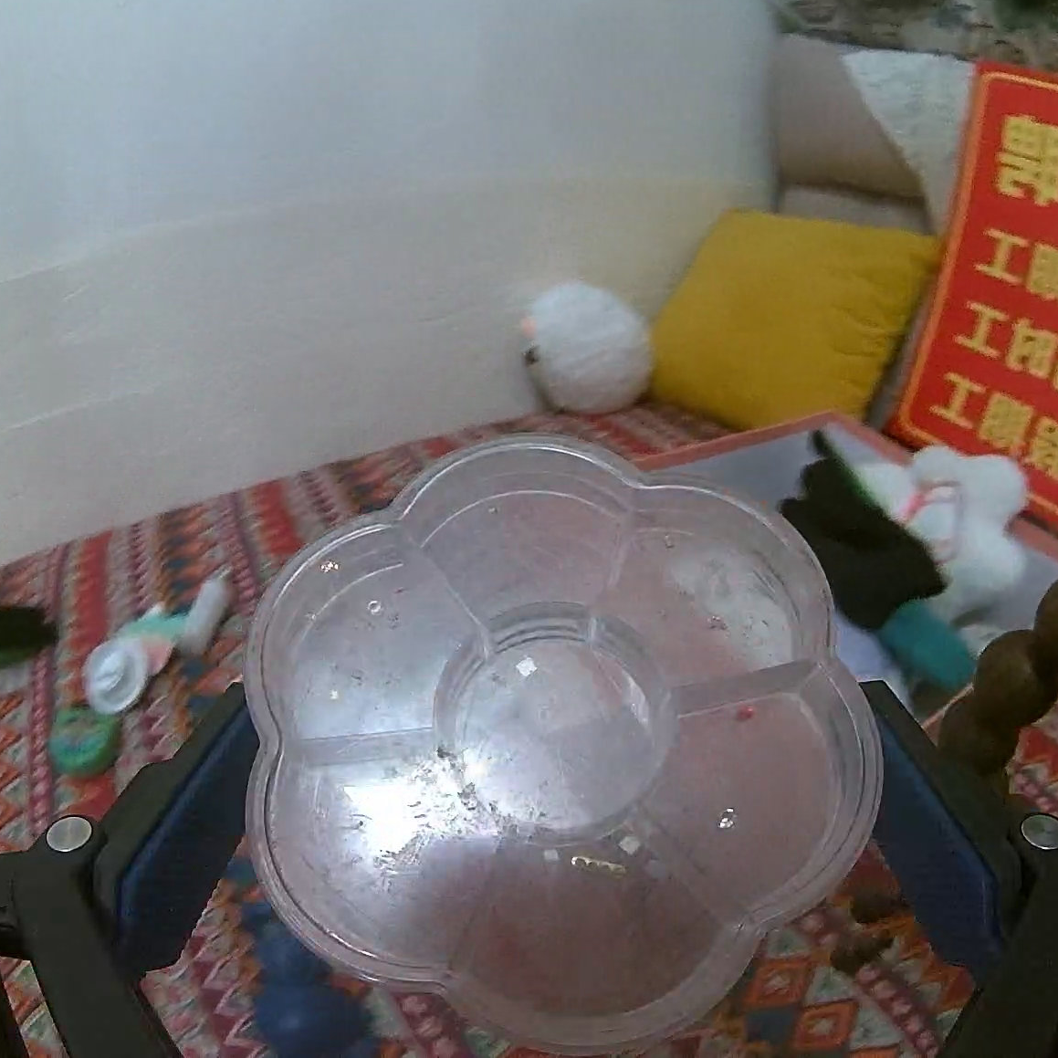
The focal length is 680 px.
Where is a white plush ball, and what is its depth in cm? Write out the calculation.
Pixel: (587, 345)
Opposite edges: (582, 282), (593, 413)
Size in the image = sqrt((593 - 582)^2 + (413 - 282)^2) = 131 px
True size: about 17.6 cm
Distance from the camera = focal length * true size / size in the image = 680 * 17.6 / 131 = 91.4 cm
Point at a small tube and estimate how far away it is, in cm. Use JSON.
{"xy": [205, 615], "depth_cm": 49.8}
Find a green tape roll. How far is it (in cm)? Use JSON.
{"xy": [81, 743], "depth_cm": 37.4}
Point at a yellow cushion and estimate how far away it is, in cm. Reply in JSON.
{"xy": [781, 319], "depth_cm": 84.5}
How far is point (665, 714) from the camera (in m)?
0.080
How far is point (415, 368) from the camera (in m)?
0.833
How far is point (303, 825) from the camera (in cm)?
7.2
